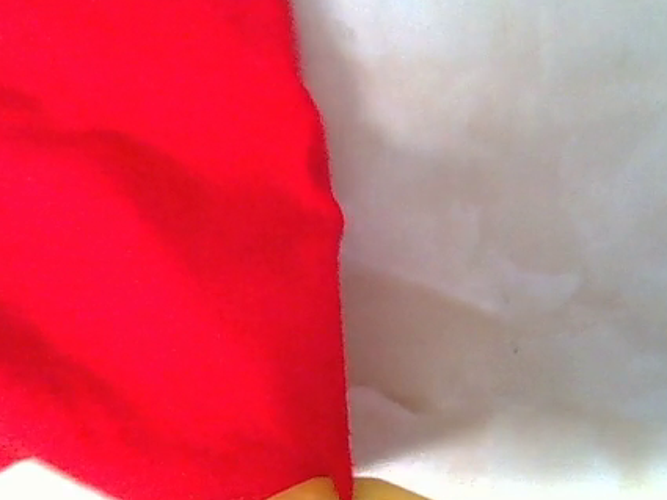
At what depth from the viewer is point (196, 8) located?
0.11m

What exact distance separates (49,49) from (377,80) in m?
0.06

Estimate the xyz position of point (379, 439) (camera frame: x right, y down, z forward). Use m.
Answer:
(0.009, 0.038, 0.121)

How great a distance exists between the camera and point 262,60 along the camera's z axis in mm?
110

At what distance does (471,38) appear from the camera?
10.6 cm

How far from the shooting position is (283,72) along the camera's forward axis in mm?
110

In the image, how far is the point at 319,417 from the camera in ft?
0.38

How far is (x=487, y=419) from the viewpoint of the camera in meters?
0.12

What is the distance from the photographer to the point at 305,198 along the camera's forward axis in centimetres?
11.2

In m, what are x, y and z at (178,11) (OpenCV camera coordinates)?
(-0.027, -0.042, 0.110)

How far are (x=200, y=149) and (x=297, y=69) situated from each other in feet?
0.08

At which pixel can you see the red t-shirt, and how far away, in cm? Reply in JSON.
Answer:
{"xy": [74, 209], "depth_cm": 11.9}

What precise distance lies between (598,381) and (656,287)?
2.0cm

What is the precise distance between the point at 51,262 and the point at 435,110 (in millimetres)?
80

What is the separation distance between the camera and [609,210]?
4.21 inches
